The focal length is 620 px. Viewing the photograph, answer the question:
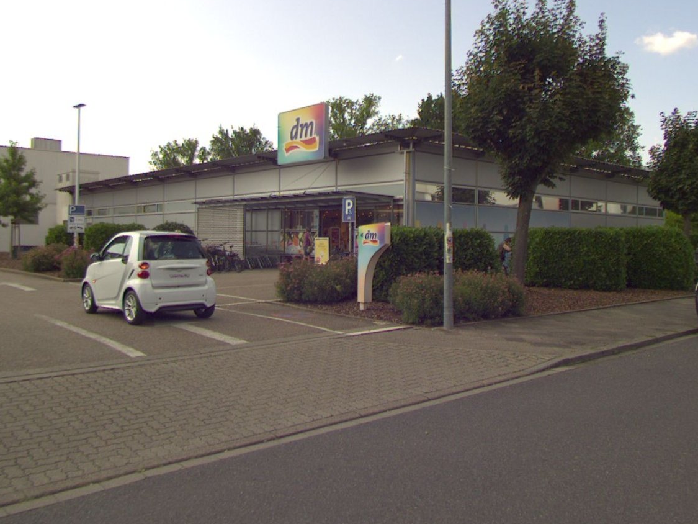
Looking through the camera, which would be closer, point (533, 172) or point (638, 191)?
point (533, 172)

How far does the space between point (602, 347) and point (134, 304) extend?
7393 millimetres

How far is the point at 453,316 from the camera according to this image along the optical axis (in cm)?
1152

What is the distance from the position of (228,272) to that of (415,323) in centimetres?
1363

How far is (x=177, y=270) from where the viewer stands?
33.8 feet

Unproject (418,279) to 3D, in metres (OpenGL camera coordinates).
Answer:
(1.23, -0.29, -11.21)

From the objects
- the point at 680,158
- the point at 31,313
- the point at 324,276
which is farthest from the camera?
the point at 680,158

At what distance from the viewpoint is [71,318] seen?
1056cm

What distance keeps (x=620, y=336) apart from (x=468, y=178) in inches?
549

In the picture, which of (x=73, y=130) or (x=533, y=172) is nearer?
(x=533, y=172)

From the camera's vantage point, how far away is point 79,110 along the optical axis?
22018 millimetres

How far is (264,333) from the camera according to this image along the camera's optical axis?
951cm

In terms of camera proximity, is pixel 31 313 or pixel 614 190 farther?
pixel 614 190

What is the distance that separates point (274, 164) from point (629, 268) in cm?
1484

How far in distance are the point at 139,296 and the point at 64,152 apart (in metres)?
49.6

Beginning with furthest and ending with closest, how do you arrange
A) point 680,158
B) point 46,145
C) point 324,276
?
1. point 46,145
2. point 680,158
3. point 324,276

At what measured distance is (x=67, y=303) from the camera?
42.9 ft

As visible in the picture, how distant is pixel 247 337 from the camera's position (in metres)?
9.27

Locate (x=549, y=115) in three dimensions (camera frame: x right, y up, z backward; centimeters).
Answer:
(455, 322, -1432)

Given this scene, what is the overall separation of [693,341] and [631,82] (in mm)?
7171

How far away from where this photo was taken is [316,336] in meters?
9.43

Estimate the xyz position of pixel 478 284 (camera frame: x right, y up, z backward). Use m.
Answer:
(2.46, -0.39, -12.01)

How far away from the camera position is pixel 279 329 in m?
10.0
